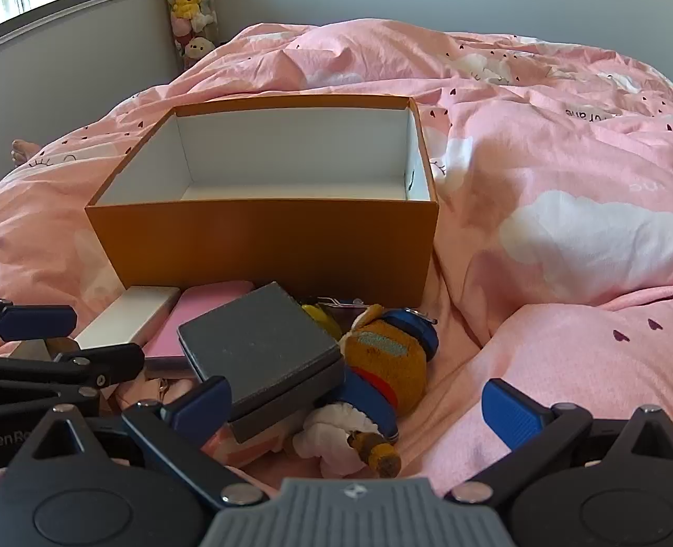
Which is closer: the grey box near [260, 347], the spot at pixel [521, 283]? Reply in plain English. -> The grey box near [260, 347] is nearer.
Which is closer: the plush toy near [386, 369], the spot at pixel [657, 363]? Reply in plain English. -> The spot at pixel [657, 363] is nearer.
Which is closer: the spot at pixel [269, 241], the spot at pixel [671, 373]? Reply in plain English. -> The spot at pixel [671, 373] is nearer.
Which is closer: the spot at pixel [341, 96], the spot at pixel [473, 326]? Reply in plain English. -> The spot at pixel [473, 326] is nearer.
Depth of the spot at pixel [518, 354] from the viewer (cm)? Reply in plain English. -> Around 24.2 centimeters.
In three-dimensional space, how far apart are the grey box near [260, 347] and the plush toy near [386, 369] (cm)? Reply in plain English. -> Around 8.6 centimeters, point to point.
